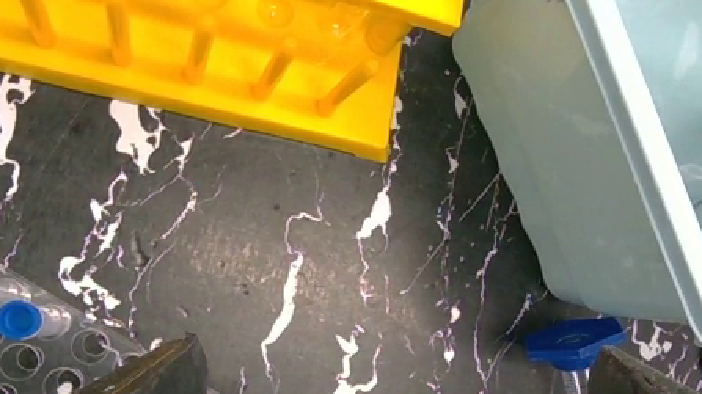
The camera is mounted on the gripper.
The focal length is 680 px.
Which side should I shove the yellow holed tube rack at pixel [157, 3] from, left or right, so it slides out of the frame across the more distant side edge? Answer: left
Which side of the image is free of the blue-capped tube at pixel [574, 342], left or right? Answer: left
